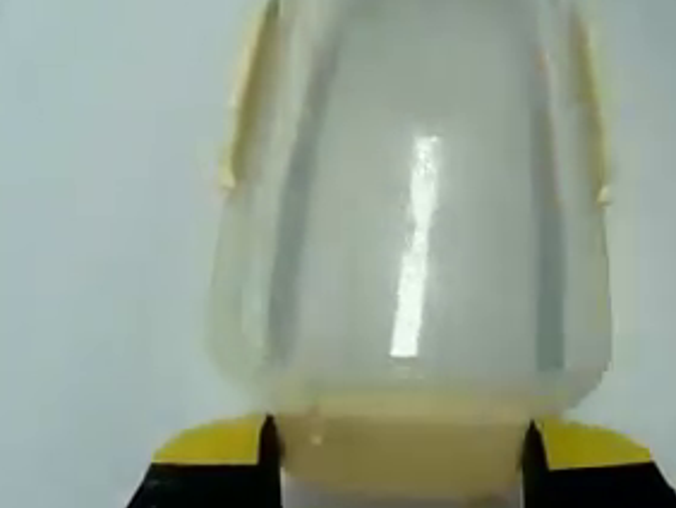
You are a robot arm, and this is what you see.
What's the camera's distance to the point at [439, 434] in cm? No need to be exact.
12cm
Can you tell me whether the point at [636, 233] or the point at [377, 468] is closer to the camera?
The point at [377, 468]
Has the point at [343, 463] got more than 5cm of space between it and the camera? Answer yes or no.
Yes
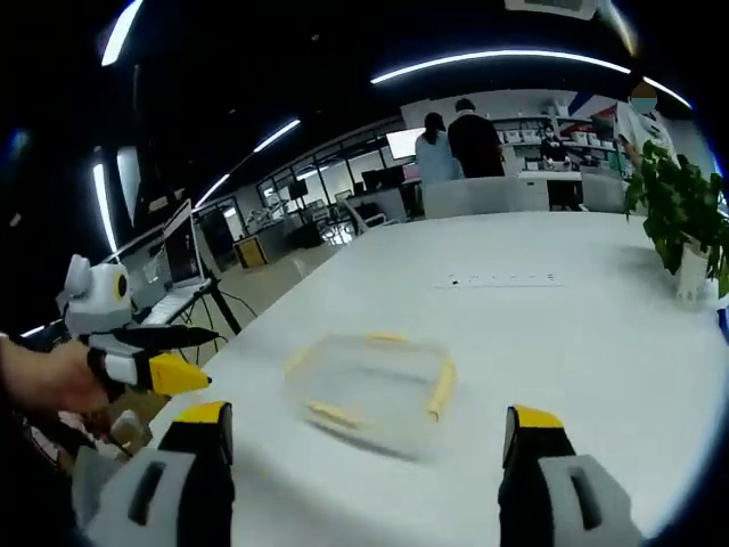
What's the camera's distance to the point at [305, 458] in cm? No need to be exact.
23cm
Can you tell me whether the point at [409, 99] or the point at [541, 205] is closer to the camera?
The point at [541, 205]
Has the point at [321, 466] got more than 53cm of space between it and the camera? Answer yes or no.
No
